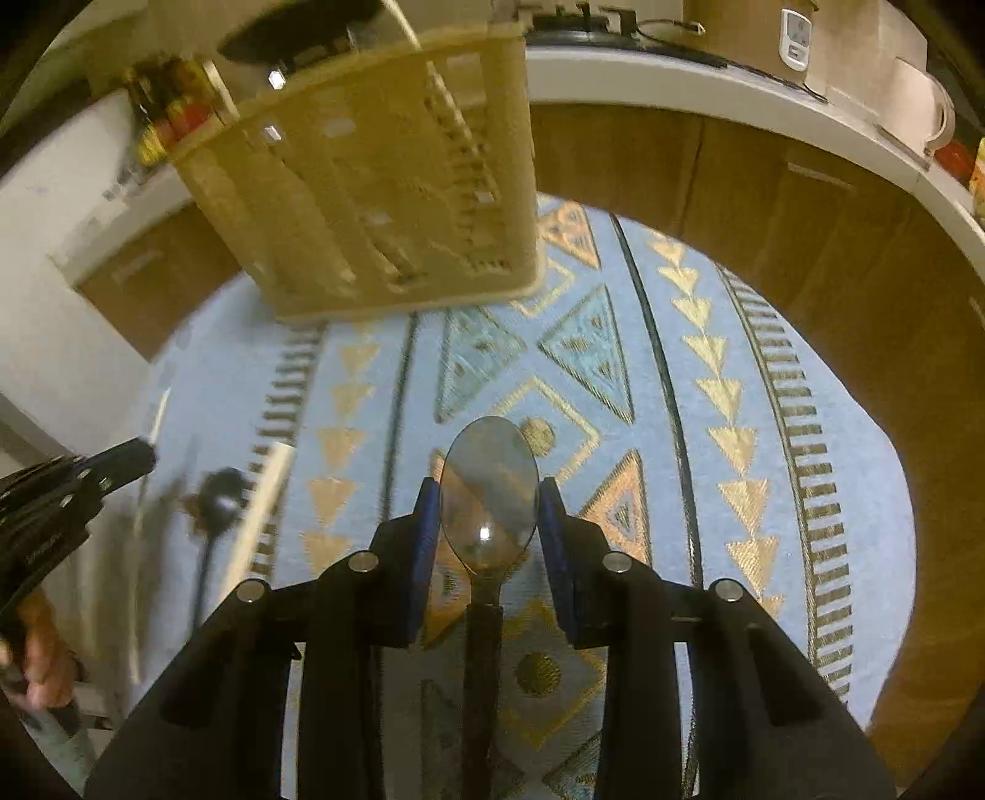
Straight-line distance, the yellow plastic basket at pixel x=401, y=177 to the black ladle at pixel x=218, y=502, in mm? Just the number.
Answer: 194
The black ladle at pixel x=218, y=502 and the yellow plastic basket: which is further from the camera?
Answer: black ladle
